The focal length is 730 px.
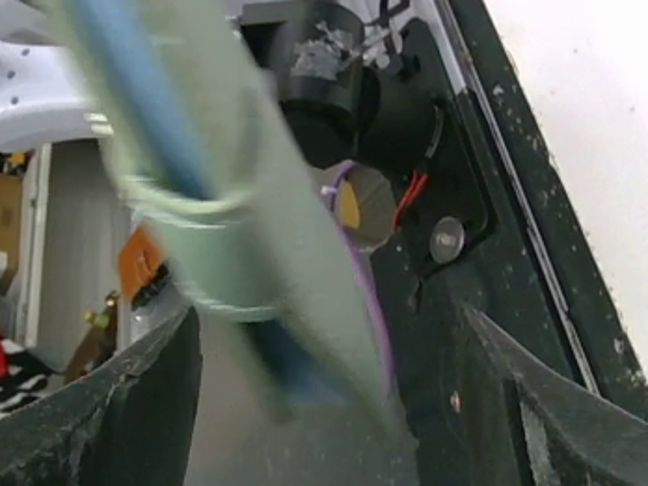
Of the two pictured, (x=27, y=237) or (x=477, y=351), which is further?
(x=27, y=237)

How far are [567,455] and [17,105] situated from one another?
43.7cm

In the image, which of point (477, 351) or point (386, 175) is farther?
point (386, 175)

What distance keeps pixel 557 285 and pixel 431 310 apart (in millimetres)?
94

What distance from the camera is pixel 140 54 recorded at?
0.278 feet

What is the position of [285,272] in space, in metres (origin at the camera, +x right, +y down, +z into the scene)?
(-0.006, 0.004, 0.109)

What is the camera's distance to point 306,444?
0.546 m

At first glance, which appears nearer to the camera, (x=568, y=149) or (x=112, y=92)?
(x=112, y=92)

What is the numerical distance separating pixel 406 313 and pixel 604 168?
165mm

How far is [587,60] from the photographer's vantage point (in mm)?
407

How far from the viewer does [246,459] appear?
0.611 m

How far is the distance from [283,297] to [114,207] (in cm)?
278.7

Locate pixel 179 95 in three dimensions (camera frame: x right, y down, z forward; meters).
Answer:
(-0.017, -0.018, 0.087)

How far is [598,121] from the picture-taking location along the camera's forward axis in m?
0.391

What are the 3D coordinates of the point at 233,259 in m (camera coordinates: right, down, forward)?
(-0.013, 0.002, 0.104)

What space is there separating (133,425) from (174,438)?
0.023 meters

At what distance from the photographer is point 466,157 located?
1.523 feet

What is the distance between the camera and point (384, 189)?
537 mm

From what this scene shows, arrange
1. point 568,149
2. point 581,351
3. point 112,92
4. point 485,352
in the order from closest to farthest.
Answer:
point 112,92
point 485,352
point 581,351
point 568,149

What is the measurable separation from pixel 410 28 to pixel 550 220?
21.2cm

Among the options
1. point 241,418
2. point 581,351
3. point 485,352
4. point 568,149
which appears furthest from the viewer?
point 241,418

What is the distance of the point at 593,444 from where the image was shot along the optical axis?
0.078m

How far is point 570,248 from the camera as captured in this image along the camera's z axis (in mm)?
396
